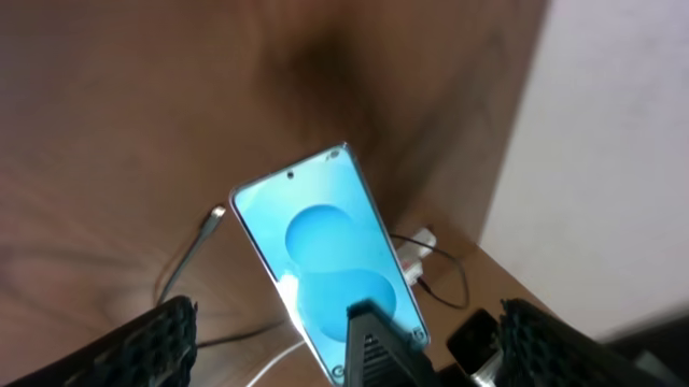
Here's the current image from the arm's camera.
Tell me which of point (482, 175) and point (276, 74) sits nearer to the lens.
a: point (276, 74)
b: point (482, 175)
a
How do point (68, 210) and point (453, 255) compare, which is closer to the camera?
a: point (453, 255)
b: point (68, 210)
b
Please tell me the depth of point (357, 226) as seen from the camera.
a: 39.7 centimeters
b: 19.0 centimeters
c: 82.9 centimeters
b
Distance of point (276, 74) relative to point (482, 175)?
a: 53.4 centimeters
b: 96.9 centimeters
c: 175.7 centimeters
a
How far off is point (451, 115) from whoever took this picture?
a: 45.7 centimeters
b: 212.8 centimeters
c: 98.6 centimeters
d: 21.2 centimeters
a
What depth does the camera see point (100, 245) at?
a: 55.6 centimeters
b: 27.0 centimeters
b
